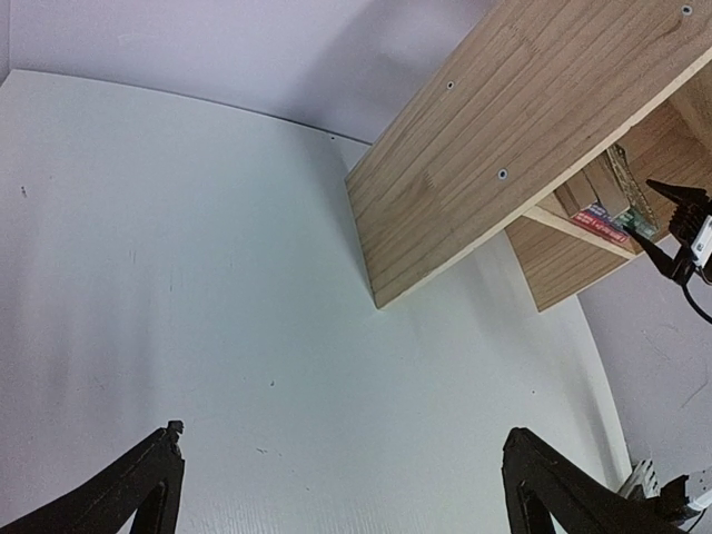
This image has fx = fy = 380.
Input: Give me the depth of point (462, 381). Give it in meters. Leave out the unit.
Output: 0.450
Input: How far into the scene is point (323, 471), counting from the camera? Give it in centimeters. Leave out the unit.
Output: 30.3
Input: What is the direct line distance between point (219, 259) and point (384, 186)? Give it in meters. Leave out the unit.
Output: 0.210
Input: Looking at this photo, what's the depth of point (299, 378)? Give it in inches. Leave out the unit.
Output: 13.4
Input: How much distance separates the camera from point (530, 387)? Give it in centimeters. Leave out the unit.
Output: 51.7
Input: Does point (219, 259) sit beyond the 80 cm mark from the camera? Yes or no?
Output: no
